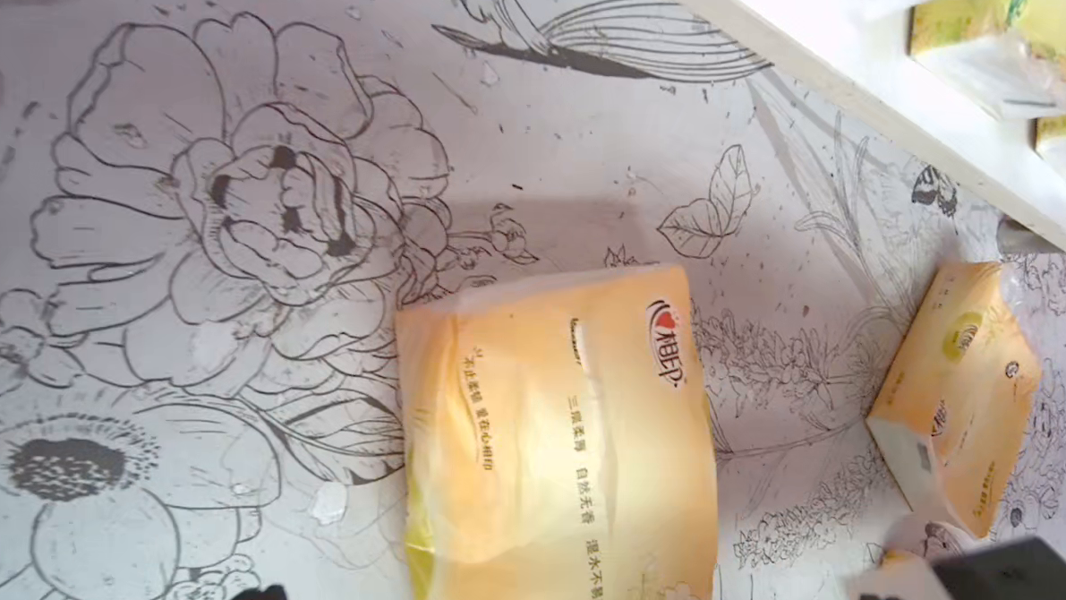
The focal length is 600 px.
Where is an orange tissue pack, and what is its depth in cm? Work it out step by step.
Pixel: (551, 486)
Edges: (405, 536), (716, 492)
Span in the image = √((716 − 405)² + (536 − 492)²) = 314 px
Actual span ≈ 10.0 cm
Depth = focal length × actual span / span in the image = 600 × 10.0 / 314 = 19.1 cm
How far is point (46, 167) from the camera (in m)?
0.147
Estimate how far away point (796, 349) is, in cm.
31.4
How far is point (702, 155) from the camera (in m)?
0.271
